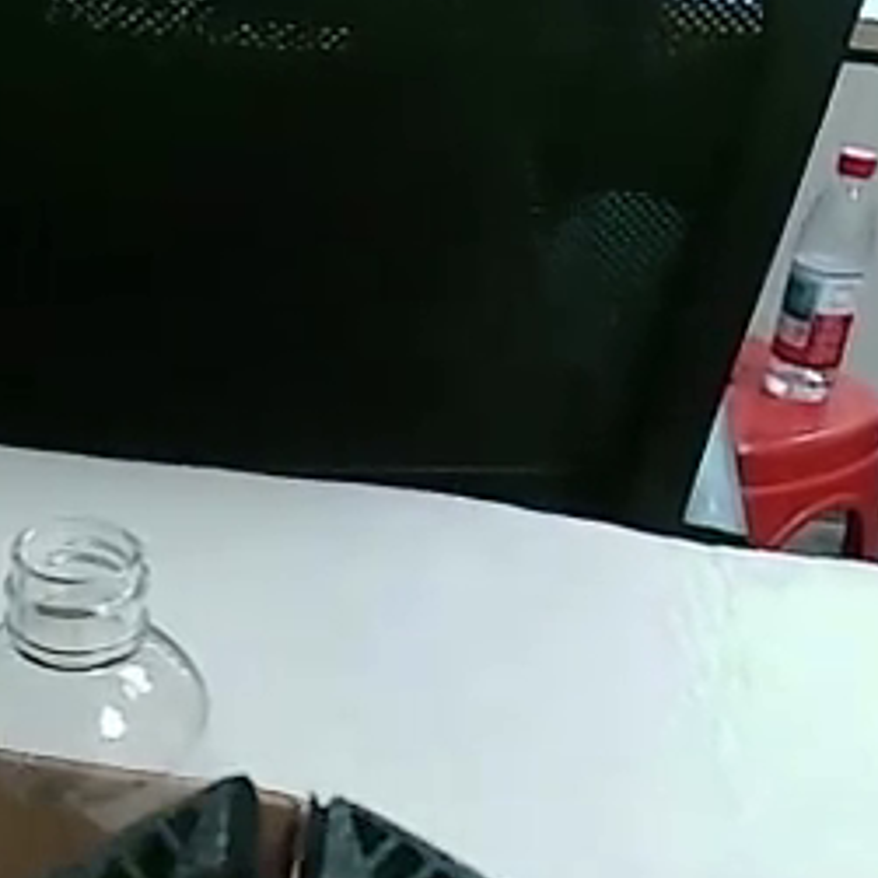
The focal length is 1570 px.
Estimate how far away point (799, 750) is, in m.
0.391
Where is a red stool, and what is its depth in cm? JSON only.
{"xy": [816, 459], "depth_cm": 143.0}
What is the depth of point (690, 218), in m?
0.586
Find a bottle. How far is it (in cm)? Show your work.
Pixel: (830, 257)
Endpoints: (792, 397), (864, 148)
Span in the image = sqrt((864 - 792)^2 + (397 - 148)^2) = 259 px
Actual span: about 22.1 cm
Depth = focal length * actual span / span in the image = 1570 * 22.1 / 259 = 134.0 cm
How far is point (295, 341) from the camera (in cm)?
64.6
